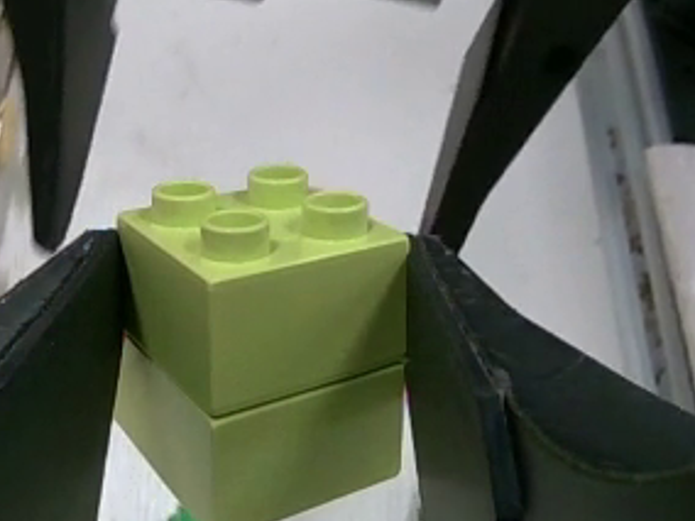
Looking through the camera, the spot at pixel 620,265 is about 51.8 cm away.
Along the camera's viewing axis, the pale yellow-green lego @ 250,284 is 12.2 cm out.
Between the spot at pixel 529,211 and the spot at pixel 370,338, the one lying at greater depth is the spot at pixel 529,211.
